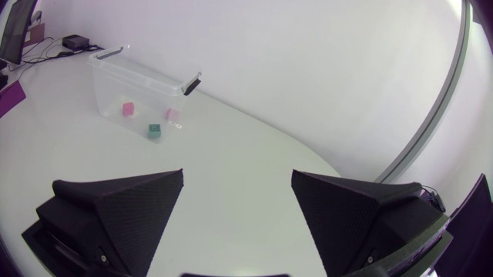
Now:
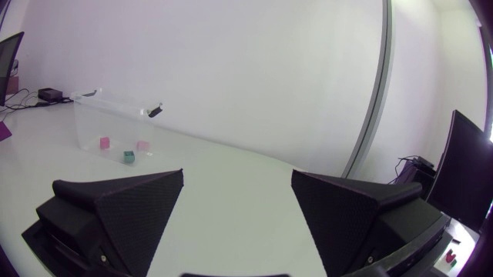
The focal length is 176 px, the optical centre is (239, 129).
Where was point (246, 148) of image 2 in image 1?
[283, 129]
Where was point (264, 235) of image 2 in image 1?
[281, 246]
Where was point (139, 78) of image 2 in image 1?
[177, 32]
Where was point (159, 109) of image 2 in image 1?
[197, 81]
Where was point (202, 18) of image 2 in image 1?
out of view
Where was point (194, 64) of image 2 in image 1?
[245, 26]
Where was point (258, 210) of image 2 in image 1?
[282, 216]
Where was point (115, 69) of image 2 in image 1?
[150, 18]
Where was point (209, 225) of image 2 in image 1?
[232, 230]
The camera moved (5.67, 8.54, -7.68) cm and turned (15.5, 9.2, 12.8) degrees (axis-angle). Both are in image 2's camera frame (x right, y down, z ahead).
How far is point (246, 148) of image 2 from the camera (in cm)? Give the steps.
Match in image 1: (283, 129)
Lens distortion: small
With the camera's turn undone = (283, 129) rotated by (-15.5, -9.2, -12.8) degrees = (259, 170)
Parallax in y = 170 - 148 = 22 px
Pixels from centre = 170 - 129 = 41 px
Depth = (focal length · move down - pixels from centre · move ahead) / parallax = (176 · 8.54 - 41 · (-7.68)) / 22 = (1503.04 - (-314.88)) / 22 = 1817.92 / 22 = 82.6 cm
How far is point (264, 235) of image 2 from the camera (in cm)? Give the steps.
Match in image 1: (281, 246)
Lens distortion: too large to triangulate
Estimated depth ≈ 33.6 cm
